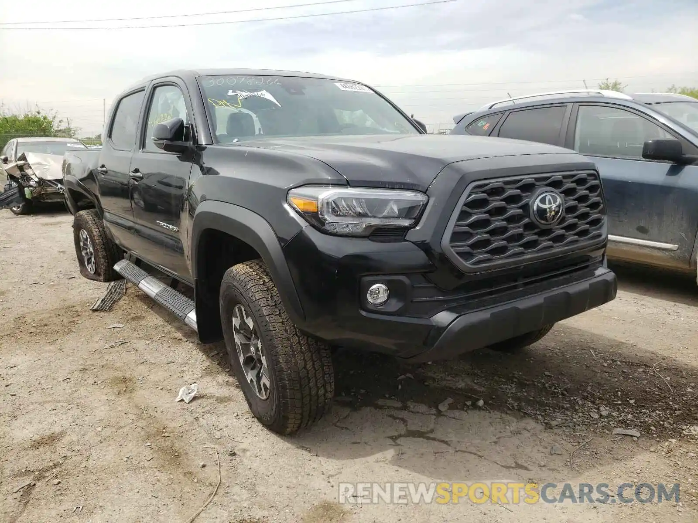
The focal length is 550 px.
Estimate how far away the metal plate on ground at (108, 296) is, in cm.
512.9
